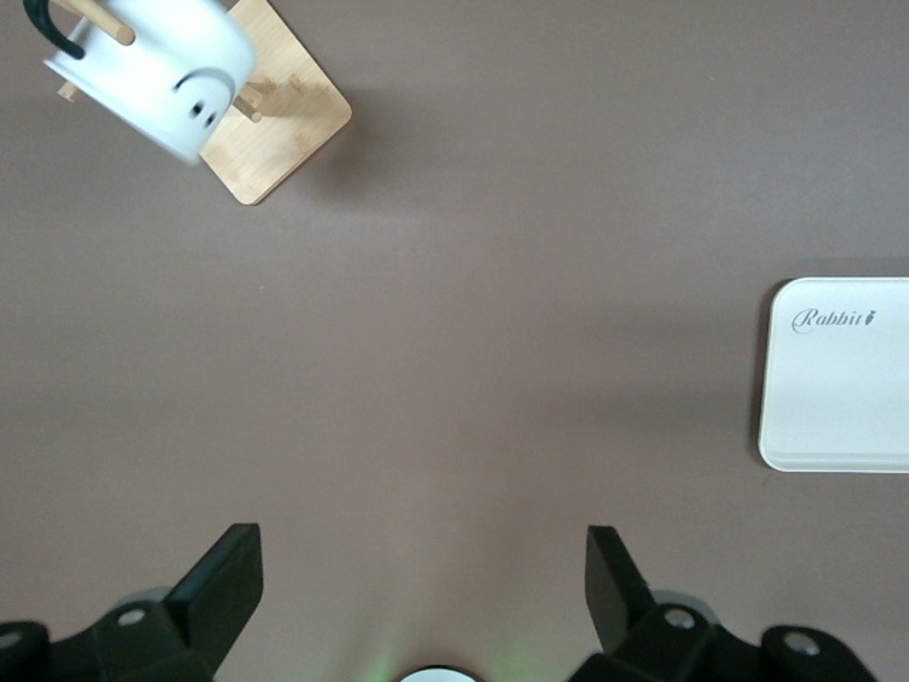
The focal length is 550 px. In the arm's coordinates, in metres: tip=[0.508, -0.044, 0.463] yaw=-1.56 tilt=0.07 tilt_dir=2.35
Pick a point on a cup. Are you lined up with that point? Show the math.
Cup: pixel (151, 78)
Going straight down, the gripper lands at: (472, 343)
Gap right in the picture ≈ -0.173 m
Gap up in the picture ≈ 0.197 m
Picture right, in the arm's axes = (cos(yaw), sin(yaw)) = (cos(-1.56), sin(-1.56)) = (0.011, -1.000)
Picture up, in the arm's axes = (-sin(yaw), cos(yaw)) = (1.000, 0.011)
Move = gap right × picture right + gap up × picture up = -0.173 × (0.011, -1.000) + 0.197 × (1.000, 0.011) = (0.195, 0.175) m
Target = tip + move = (0.508, -0.044) + (0.195, 0.175) = (0.703, 0.131) m
Distance to move = √(0.195² + 0.175²) = 0.262 m
Lined up (within 0.02 m)? 0.262 ≥ 0.02, so no
